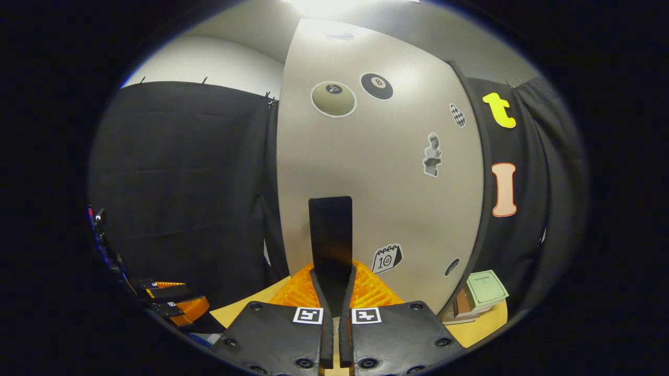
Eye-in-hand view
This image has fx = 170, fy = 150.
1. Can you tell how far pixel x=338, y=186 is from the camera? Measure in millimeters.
Close to 149mm.
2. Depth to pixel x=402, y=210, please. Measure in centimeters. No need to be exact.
Maybe 18cm.
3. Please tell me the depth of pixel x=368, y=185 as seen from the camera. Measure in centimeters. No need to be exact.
Its depth is about 16cm.
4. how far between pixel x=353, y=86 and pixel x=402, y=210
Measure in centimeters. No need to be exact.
It's about 16cm.
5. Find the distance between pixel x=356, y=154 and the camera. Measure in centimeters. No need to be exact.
Around 15cm.
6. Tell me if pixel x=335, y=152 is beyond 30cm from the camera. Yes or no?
no
